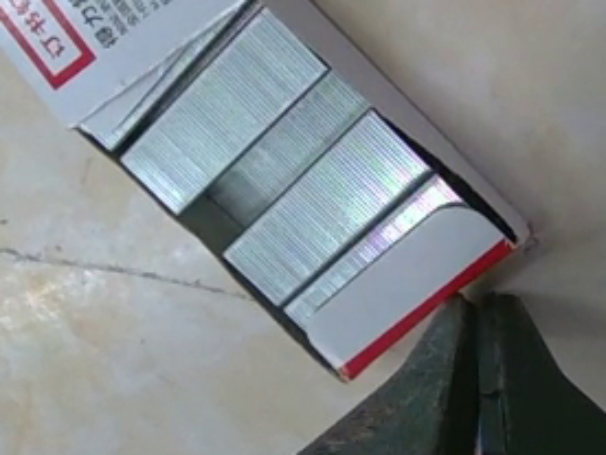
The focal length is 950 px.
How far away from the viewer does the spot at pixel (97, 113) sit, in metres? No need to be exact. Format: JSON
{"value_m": 0.15}
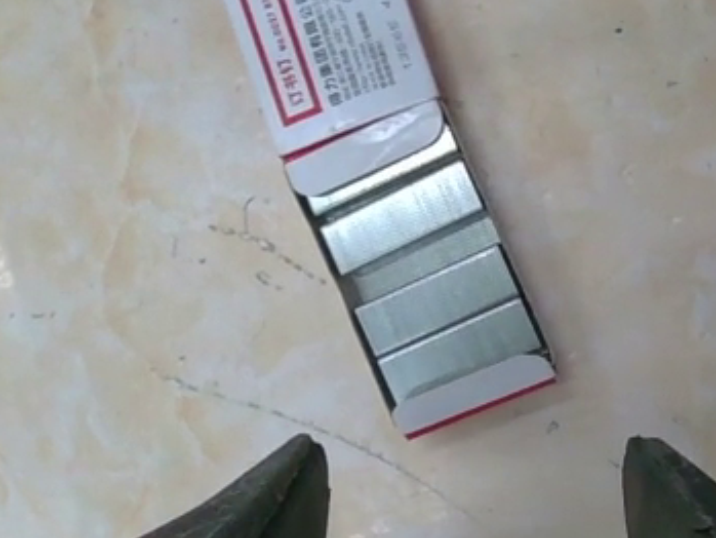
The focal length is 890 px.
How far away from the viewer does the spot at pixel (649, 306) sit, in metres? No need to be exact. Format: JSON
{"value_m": 0.19}
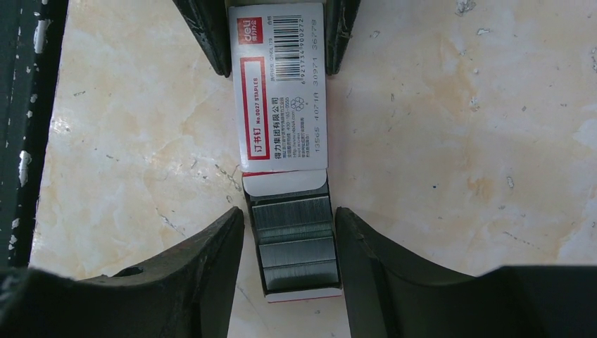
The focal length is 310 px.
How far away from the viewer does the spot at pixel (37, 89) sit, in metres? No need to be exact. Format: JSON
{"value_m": 0.14}
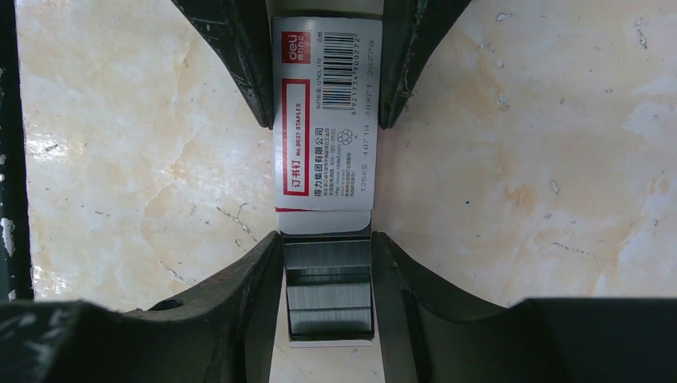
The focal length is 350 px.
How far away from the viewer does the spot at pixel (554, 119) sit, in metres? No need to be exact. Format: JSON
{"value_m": 0.14}
